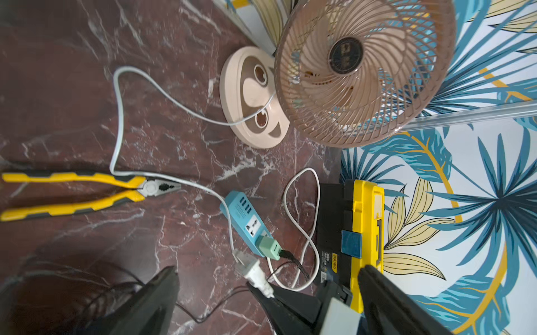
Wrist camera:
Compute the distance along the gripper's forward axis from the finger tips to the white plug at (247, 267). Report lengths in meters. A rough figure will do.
Approximately 0.06 meters.
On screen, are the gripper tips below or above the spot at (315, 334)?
Above.
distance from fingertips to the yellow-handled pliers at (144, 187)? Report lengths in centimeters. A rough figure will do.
Approximately 26 centimeters.
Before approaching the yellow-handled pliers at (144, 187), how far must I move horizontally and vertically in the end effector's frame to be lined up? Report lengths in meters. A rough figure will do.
0.18 meters left, 0.06 meters down.
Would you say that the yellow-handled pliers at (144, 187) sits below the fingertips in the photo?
No.
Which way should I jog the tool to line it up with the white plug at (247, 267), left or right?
Left.
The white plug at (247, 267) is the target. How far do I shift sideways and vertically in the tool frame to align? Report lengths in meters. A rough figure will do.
0.02 meters left, 0.07 meters down.
